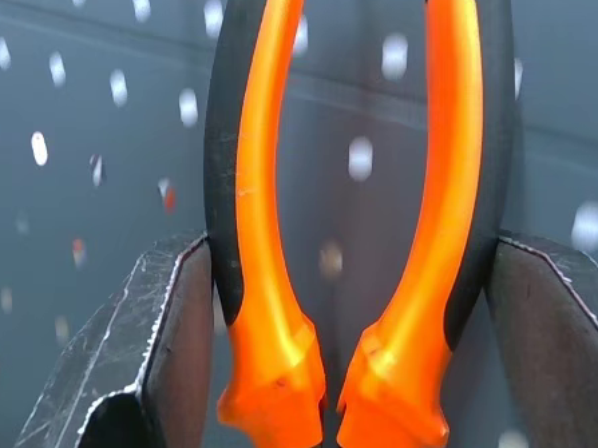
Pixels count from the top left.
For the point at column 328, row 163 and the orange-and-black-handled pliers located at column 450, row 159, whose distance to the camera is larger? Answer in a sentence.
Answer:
Between the point at column 328, row 163 and the orange-and-black-handled pliers located at column 450, row 159, the greater distance from the camera belongs to the point at column 328, row 163.
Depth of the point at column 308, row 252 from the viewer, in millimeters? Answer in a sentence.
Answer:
The depth of the point at column 308, row 252 is 137 millimeters.
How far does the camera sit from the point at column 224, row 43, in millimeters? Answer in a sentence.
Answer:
The point at column 224, row 43 appears at a camera distance of 90 millimeters.
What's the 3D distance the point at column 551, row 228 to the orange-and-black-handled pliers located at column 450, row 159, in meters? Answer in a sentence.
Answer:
The straight-line distance between the point at column 551, row 228 and the orange-and-black-handled pliers located at column 450, row 159 is 0.044 meters.
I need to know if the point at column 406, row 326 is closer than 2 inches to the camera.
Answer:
Nope
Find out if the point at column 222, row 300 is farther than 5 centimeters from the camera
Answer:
Yep
